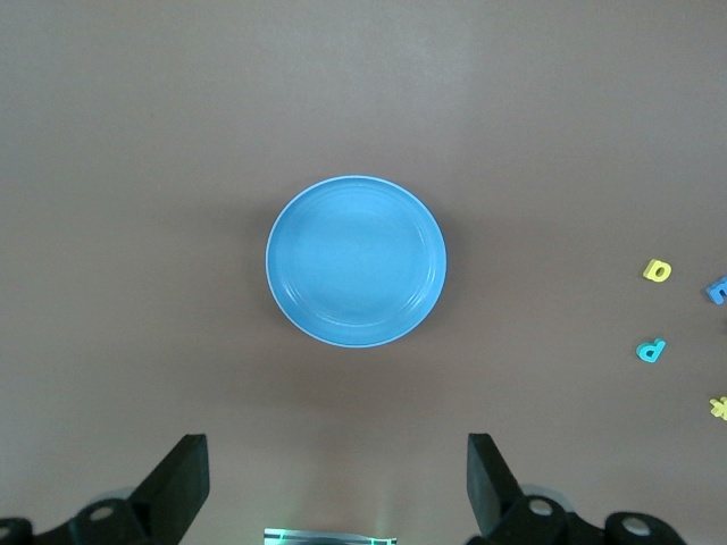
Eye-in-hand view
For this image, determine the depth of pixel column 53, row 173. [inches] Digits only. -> 18.5
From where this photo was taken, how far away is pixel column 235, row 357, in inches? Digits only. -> 21.4
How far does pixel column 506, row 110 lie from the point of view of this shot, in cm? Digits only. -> 45.6
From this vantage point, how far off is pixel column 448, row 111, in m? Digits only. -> 0.456
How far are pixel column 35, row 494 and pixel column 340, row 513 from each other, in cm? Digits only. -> 42.5
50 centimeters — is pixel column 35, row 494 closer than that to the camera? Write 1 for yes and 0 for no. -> 0
